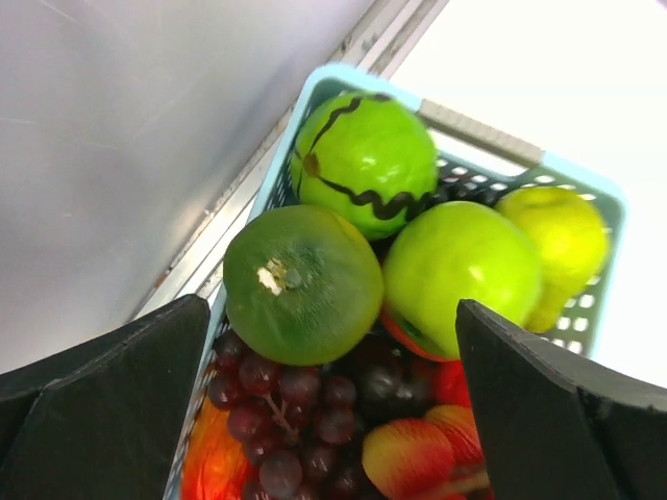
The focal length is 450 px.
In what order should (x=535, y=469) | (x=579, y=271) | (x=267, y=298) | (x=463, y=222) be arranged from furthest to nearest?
1. (x=579, y=271)
2. (x=463, y=222)
3. (x=267, y=298)
4. (x=535, y=469)

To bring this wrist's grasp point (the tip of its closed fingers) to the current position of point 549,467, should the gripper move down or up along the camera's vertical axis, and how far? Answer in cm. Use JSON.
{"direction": "down", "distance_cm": 2.0}

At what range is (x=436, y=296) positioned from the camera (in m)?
0.207

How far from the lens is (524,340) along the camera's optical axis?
10.1 cm

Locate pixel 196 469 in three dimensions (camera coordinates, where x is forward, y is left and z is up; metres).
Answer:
(0.243, 0.074, -0.119)

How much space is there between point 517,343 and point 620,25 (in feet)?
1.376

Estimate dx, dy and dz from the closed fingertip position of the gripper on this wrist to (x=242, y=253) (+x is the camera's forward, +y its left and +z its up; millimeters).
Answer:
(46, 38, 17)

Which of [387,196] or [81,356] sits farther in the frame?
[387,196]

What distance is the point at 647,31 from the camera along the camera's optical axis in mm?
391

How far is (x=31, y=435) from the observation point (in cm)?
6.9

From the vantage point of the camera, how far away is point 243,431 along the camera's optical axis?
0.735 feet

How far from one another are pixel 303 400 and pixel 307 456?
2.9 centimetres

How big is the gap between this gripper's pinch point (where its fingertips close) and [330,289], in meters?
0.040

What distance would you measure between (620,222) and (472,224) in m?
0.121

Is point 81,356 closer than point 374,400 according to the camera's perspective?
Yes

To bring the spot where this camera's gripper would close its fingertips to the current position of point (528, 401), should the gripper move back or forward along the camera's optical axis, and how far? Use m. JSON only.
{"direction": "back", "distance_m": 0.062}

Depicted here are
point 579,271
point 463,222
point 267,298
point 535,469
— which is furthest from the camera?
point 579,271

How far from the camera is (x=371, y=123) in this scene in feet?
0.735

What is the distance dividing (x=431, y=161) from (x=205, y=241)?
0.636 feet

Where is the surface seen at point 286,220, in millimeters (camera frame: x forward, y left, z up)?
(197, 20, 13)

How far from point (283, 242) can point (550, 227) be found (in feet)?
0.504

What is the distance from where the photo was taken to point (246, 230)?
0.202 m

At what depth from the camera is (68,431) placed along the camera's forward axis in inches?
3.03

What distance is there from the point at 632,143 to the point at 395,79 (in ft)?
0.687

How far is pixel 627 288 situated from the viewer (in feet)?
1.163

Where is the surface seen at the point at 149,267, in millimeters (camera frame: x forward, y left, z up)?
(314, 127, -12)

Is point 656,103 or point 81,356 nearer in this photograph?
point 81,356
